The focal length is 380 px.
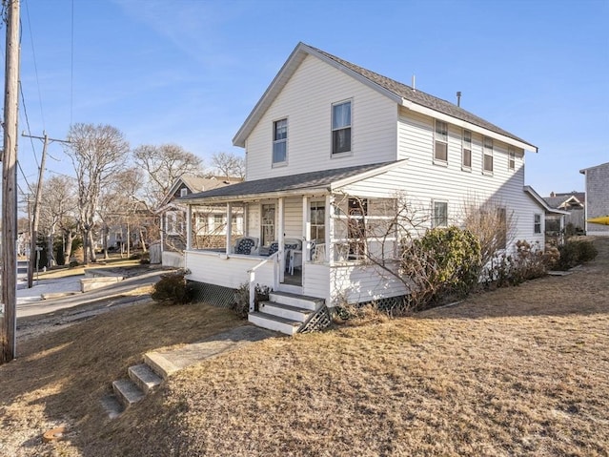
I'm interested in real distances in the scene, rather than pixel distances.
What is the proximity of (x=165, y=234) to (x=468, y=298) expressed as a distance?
76.7 ft

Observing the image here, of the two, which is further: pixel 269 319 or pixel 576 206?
pixel 576 206

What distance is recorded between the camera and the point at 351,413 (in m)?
4.68

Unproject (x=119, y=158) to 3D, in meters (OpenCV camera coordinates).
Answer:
(-19.15, -7.21, 39.71)

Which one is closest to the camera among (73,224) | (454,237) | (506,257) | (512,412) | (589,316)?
(512,412)

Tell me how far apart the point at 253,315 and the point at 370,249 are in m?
3.57

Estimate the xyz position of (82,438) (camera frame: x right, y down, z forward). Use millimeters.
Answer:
(-3327, 3141, 5747)

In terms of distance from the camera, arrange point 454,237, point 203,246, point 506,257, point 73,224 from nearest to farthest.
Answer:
point 454,237 → point 506,257 → point 203,246 → point 73,224

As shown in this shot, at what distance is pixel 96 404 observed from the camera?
6802 millimetres

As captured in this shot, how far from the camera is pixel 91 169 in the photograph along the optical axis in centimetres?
3831

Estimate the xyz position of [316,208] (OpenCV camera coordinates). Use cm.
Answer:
(41, -66, 1254)

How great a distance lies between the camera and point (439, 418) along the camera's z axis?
432cm

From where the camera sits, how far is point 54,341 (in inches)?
451

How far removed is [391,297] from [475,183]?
6721 mm

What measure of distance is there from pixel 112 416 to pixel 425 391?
4898 millimetres

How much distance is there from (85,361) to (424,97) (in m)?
13.2

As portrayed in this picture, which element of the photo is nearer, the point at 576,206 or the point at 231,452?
the point at 231,452

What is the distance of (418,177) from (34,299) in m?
21.0

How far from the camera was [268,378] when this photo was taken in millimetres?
5891

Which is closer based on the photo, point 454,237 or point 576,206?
point 454,237

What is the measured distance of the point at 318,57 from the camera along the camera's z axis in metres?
12.3

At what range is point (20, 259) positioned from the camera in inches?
2472

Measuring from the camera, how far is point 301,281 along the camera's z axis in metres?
10.1
